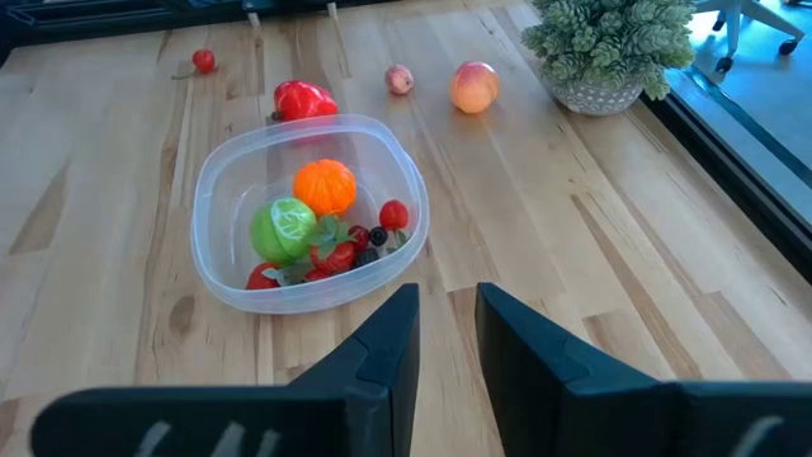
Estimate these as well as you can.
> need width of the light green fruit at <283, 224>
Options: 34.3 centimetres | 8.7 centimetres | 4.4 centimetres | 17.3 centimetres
4.4 centimetres
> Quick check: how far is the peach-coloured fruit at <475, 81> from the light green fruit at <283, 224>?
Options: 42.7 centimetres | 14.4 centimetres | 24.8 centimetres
24.8 centimetres
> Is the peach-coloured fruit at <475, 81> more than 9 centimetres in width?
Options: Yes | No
No
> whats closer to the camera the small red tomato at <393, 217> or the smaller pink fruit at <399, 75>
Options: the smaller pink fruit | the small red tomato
the small red tomato
